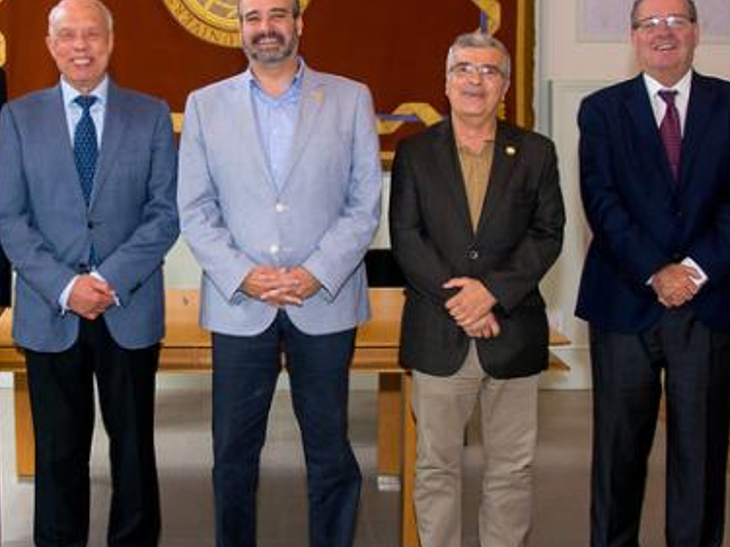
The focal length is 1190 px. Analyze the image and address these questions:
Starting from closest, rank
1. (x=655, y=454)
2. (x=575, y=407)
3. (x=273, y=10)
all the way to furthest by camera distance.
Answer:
1. (x=273, y=10)
2. (x=655, y=454)
3. (x=575, y=407)

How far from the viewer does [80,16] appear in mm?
3024

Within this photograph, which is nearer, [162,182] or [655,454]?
[162,182]

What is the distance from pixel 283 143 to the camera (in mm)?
3075

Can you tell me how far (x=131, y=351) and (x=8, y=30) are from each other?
3359mm

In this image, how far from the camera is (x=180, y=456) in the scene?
4934 millimetres

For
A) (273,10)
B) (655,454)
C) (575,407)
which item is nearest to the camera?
(273,10)

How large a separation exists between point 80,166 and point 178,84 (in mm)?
2984

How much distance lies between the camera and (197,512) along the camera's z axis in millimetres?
4176

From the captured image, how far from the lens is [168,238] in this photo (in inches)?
123

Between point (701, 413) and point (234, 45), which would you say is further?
point (234, 45)

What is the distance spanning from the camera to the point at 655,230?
320 cm

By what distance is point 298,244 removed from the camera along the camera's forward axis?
3.03 meters

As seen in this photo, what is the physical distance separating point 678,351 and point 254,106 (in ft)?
4.23

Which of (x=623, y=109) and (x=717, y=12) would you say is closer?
(x=623, y=109)

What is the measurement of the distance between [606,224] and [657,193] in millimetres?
153

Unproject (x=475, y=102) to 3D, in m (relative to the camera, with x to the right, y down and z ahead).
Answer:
(0.28, -0.44, 3.09)

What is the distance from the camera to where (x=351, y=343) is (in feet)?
10.3

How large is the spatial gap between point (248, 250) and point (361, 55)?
3.18 metres

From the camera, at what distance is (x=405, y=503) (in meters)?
3.75

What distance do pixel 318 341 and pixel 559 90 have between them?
3476mm

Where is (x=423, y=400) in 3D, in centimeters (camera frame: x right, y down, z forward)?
(15, 34, 320)

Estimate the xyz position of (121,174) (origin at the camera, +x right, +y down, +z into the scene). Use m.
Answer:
(-0.64, -0.26, 3.08)
